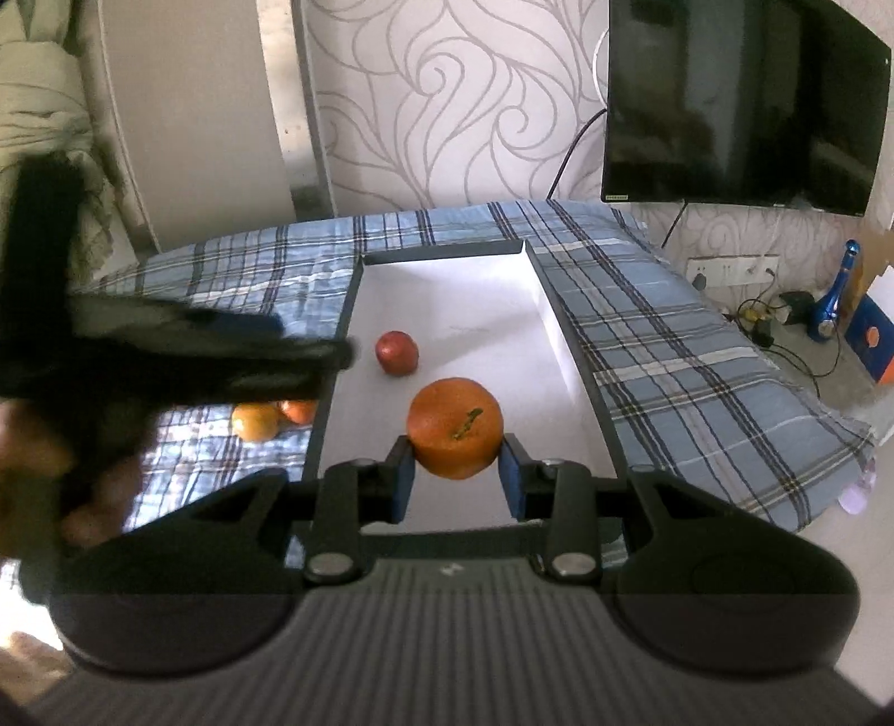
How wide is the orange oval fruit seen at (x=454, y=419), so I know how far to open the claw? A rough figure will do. 0.03 metres
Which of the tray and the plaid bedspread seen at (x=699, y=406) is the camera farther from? the tray
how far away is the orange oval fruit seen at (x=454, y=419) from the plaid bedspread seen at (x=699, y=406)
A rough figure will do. 0.23 metres
